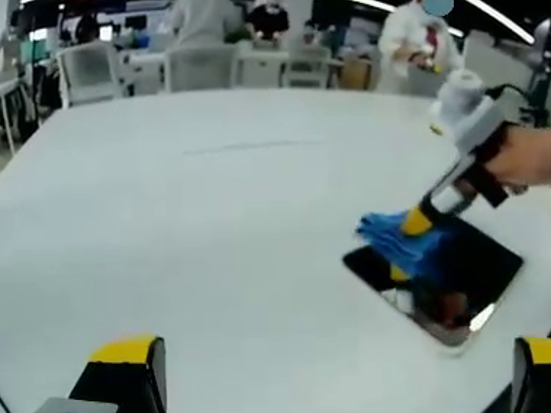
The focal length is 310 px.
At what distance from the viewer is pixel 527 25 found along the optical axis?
3.464 m

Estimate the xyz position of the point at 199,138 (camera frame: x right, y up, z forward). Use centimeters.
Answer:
(-17.3, 14.9, 66.2)

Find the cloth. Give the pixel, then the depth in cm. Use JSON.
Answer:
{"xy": [399, 245], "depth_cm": 34.1}

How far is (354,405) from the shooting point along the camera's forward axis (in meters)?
0.195

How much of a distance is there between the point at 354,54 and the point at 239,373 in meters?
4.574

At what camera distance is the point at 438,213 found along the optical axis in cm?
30.6

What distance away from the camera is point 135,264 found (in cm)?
31.9

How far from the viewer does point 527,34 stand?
3.550 metres

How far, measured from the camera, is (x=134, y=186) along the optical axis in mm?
469

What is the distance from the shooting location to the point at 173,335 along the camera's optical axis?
24.8 cm

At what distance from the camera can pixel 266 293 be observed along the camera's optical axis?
29.8 cm

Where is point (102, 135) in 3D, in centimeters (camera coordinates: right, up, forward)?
(-44.9, 17.4, 68.0)

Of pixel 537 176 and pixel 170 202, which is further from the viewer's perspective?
pixel 170 202

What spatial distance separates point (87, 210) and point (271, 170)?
0.318 meters

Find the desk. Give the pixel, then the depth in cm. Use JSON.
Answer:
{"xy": [170, 242], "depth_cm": 35.6}

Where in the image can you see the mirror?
(453, 278)

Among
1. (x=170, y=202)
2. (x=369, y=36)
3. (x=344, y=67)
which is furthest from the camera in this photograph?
(x=369, y=36)

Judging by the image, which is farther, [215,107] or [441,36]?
[441,36]

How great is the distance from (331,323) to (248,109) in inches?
30.17

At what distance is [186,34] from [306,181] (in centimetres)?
231.2
